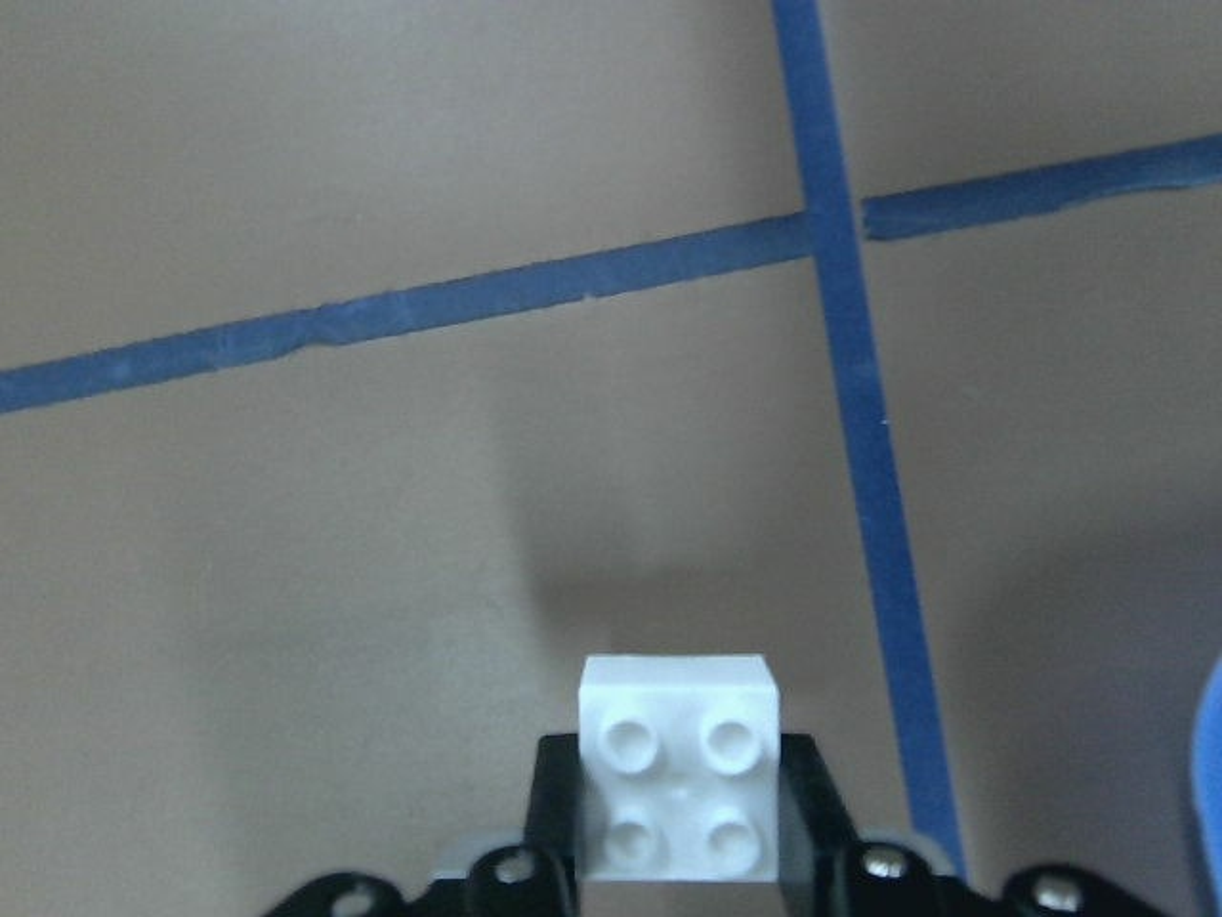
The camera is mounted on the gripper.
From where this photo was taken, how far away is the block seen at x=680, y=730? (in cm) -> About 14.6cm
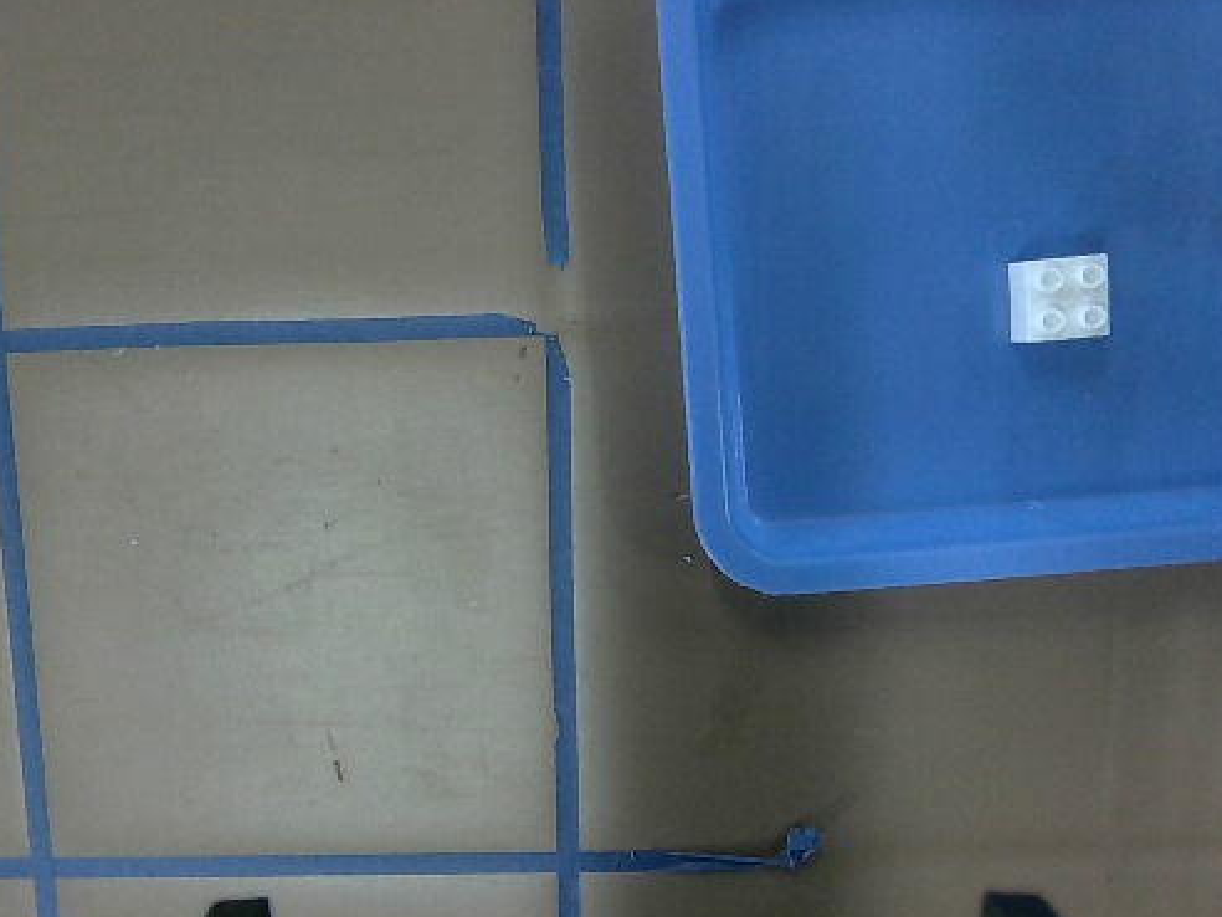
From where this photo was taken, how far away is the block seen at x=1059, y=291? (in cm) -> About 45.0cm
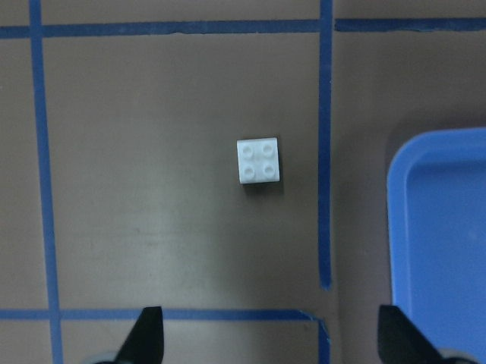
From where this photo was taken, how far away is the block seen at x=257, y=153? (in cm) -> About 27.8cm
